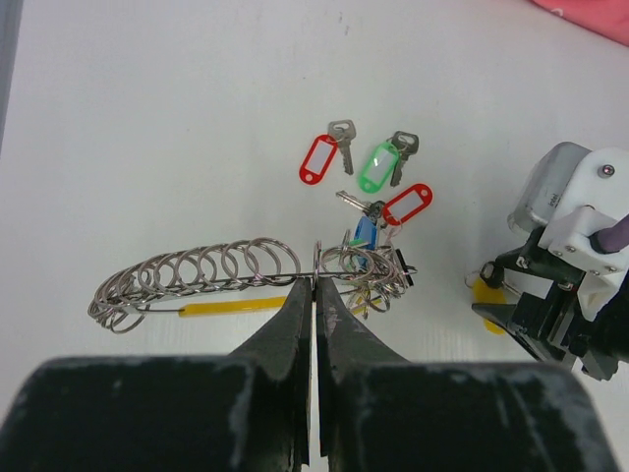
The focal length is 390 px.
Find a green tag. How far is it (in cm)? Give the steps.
Position in the image: (376, 172)
Edge pixels: (365, 191), (393, 144)
Apparent size = √((393 − 365)² + (191 − 144)²) = 55 px
Physical size ≈ 4.8 cm
Distance = focal length × physical size / apparent size = 390 × 4.8 / 55 = 34.0 cm
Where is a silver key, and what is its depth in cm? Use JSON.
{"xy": [341, 130], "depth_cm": 34.9}
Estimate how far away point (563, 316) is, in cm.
18.8
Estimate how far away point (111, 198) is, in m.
0.351
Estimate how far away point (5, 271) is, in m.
0.346
